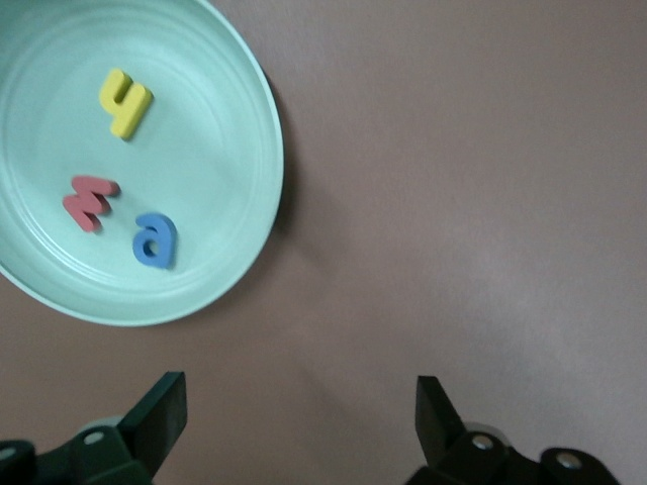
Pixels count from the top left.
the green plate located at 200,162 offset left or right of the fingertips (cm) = left 7
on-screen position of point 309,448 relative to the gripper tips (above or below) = below
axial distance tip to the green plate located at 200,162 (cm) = 8
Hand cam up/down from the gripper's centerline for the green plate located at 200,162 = up
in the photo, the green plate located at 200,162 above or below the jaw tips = above
